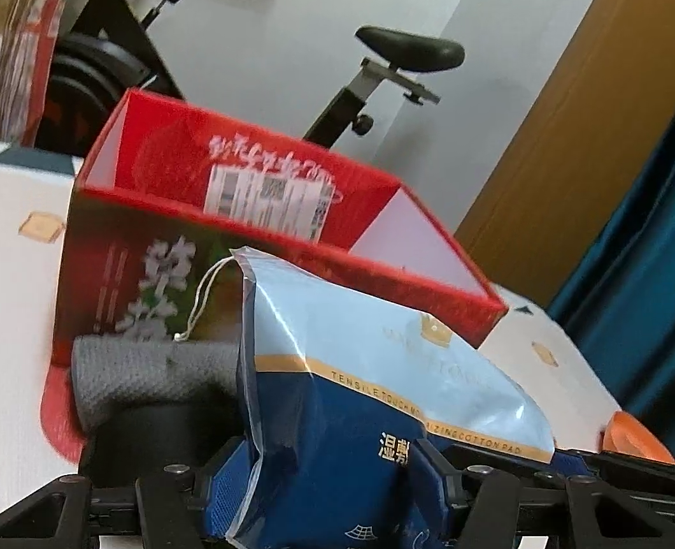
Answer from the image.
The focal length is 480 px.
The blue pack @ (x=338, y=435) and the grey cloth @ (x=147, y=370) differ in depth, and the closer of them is the blue pack.
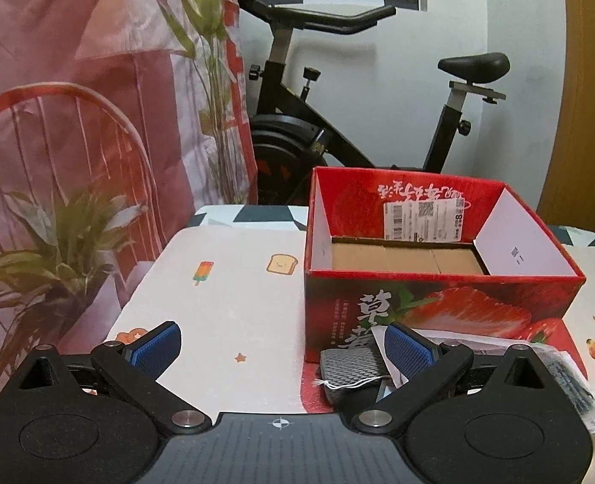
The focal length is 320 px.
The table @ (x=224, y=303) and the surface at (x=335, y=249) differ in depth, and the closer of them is the table @ (x=224, y=303).
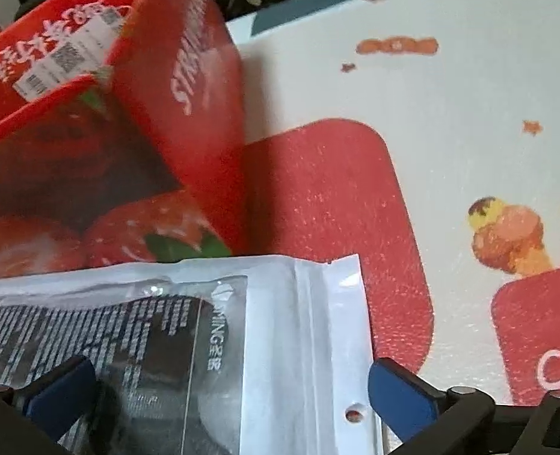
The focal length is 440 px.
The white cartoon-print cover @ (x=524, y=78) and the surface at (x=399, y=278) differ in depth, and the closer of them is the surface at (x=399, y=278).
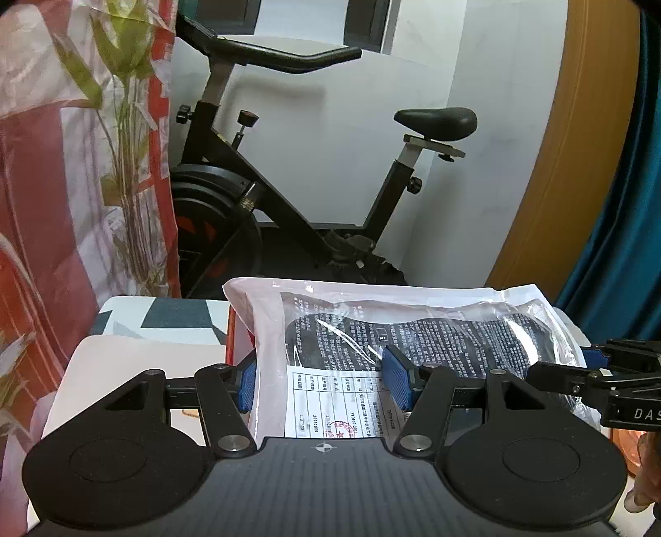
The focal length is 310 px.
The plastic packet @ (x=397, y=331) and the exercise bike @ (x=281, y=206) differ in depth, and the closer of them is the plastic packet.
